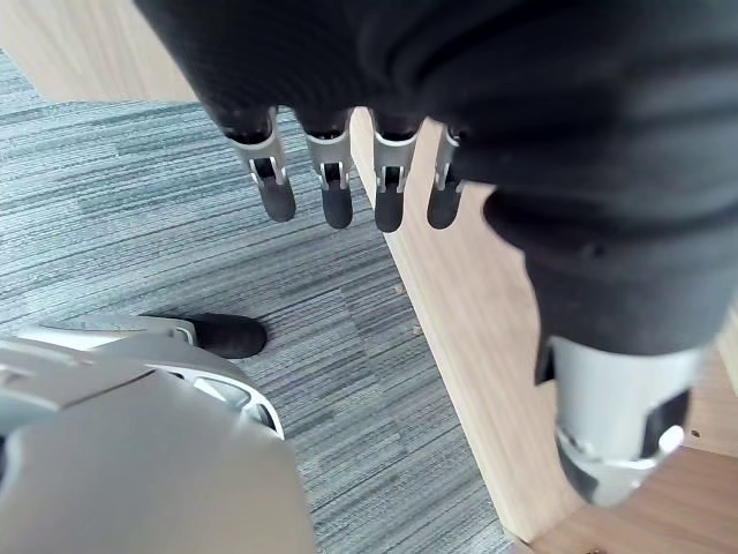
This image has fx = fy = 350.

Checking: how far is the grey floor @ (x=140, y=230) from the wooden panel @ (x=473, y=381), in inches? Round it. I get 23 inches.
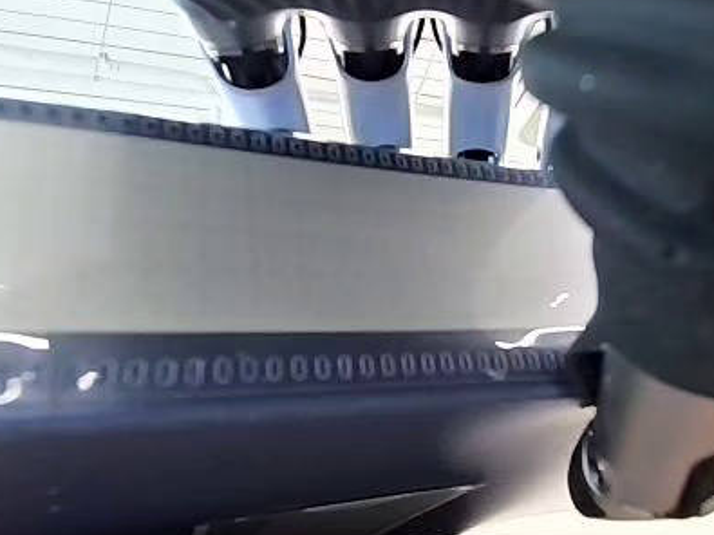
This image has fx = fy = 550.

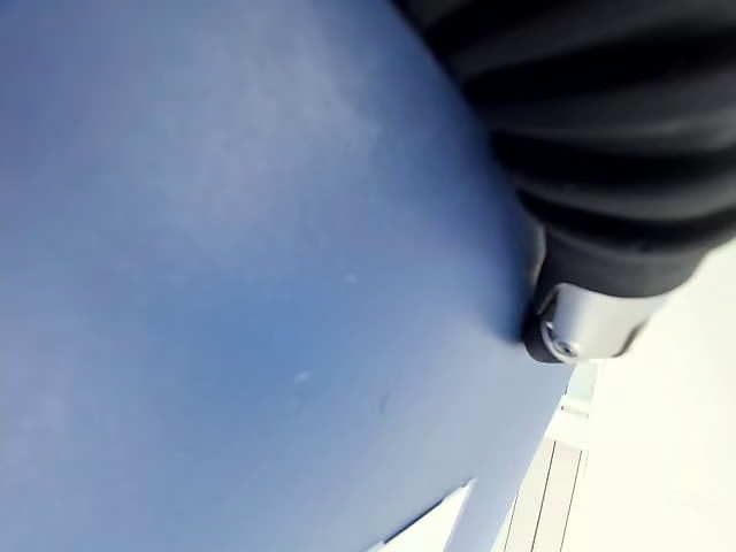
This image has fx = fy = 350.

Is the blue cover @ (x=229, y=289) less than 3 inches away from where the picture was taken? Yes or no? Yes
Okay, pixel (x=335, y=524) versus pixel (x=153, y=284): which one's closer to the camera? Going with pixel (x=153, y=284).
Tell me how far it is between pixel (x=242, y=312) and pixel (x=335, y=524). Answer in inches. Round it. Best guess: 3 inches.
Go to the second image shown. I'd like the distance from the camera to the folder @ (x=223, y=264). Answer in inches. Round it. Roughly 3 inches from the viewpoint.
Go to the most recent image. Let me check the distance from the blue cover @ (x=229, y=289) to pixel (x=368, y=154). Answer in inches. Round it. Roughly 1 inch in a straight line.
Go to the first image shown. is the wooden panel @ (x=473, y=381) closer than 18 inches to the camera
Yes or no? No
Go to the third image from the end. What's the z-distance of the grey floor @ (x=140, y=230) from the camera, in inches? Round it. Close to 21 inches.
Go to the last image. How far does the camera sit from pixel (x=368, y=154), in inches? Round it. It's about 2 inches away.
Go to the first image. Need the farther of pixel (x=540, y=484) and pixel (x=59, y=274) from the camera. Pixel (x=540, y=484) is further.
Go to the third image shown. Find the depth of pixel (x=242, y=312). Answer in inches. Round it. It's about 2 inches away.
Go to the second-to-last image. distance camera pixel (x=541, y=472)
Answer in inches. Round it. 4 inches or so.
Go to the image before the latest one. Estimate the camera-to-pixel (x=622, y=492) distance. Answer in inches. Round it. 3 inches from the camera.
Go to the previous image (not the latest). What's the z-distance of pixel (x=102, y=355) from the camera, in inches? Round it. Its depth is about 3 inches.
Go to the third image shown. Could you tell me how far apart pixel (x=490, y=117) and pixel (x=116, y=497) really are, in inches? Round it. Close to 3 inches.
